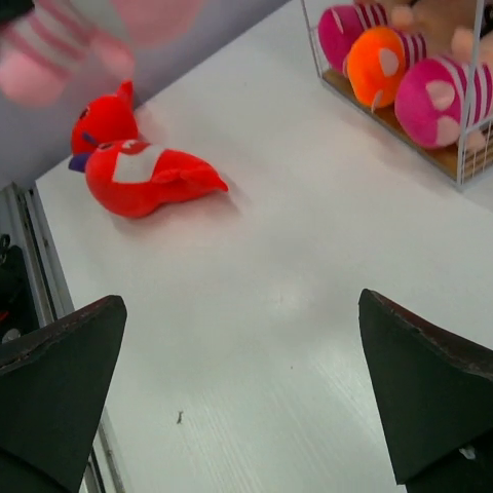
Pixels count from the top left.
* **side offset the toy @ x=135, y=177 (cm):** left by 14.7
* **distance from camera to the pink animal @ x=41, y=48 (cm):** 26.5
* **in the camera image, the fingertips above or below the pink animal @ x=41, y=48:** below
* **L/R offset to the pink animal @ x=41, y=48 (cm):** left by 13.4
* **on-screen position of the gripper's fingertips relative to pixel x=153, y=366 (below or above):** above
